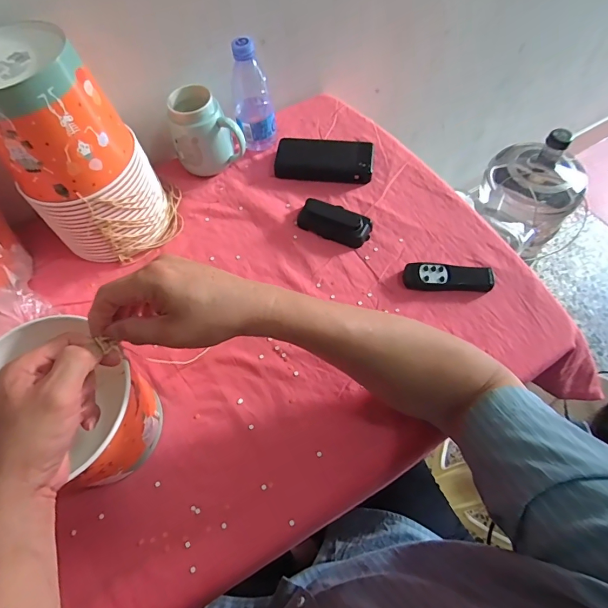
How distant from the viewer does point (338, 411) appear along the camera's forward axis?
0.47 m

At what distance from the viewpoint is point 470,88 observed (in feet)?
3.70

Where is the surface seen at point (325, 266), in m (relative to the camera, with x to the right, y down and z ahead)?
(0.030, -0.054, 0.567)

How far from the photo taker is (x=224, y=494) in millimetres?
426

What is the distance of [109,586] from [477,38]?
131.2cm

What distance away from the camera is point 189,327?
1.062 ft

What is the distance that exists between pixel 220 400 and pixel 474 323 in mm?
336

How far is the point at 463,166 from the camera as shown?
4.297 feet

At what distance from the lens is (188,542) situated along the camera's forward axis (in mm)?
410

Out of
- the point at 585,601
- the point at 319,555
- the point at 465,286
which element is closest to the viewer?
the point at 585,601

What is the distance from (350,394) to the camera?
47.7cm

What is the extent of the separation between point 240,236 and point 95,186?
20.2 cm

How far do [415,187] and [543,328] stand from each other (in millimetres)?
278

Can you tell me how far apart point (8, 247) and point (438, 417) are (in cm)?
58.7

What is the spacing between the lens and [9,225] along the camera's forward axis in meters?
0.55

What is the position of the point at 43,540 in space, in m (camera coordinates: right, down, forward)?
(-0.189, 0.172, 0.281)

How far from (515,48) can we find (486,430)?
1.11 m

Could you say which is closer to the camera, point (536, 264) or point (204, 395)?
point (204, 395)

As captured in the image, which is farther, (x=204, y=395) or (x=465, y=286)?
(x=465, y=286)

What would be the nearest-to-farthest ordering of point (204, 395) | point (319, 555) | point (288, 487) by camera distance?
point (288, 487) → point (204, 395) → point (319, 555)

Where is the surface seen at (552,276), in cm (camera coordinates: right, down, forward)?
(92.5, -10.0, 150.5)

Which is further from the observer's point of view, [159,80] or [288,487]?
[159,80]

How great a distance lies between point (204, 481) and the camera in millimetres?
434
